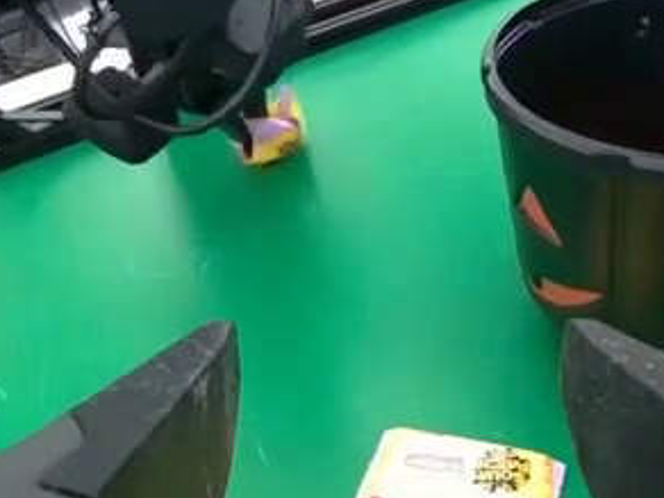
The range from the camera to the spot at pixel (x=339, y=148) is 53 cm.
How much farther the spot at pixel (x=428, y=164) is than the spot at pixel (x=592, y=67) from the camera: 13 cm.
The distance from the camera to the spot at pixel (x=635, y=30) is 36 cm.
